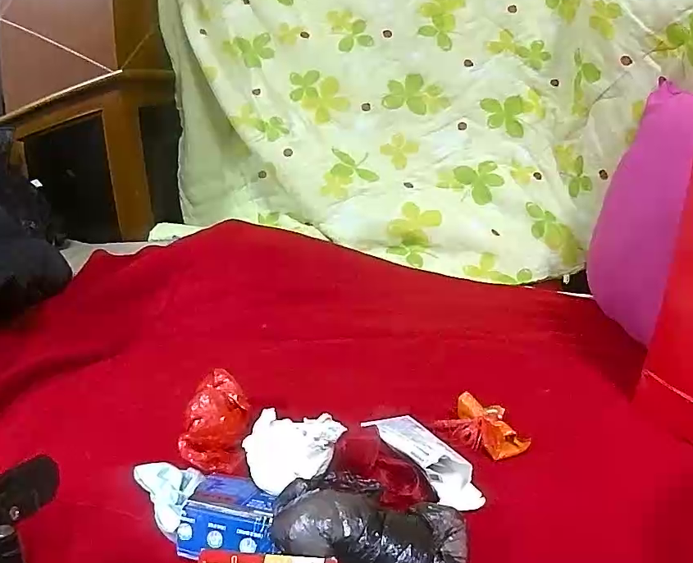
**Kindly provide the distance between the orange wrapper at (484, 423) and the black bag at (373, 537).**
155 mm.

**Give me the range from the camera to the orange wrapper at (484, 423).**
363 mm.

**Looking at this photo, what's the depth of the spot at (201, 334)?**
541 mm.

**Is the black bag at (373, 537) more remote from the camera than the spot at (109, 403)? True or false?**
False.

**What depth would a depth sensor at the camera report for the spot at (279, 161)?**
966 mm.

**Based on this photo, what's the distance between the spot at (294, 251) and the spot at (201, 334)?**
195 mm.

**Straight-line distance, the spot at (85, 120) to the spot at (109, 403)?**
793 mm.

